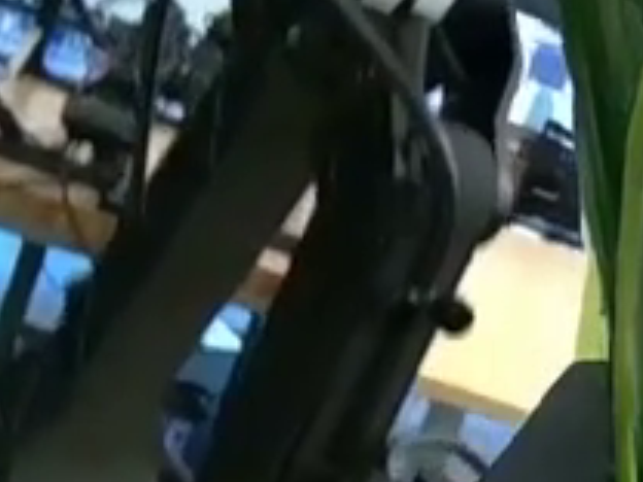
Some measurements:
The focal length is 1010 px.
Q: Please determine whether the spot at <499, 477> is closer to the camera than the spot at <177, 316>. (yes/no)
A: Yes
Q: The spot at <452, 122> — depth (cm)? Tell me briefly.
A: Somewhere near 32.4 centimetres.
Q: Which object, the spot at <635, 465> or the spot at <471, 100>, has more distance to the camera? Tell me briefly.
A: The spot at <471, 100> is further.
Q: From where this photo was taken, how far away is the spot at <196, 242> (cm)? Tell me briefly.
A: The depth is 37.4 centimetres.
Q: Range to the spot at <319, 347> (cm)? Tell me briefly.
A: 30.3 centimetres, roughly.
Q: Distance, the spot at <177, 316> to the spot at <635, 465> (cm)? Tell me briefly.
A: Roughly 31.4 centimetres in a straight line.
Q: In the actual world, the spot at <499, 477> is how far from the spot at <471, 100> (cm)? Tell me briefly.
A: Approximately 26.1 centimetres.
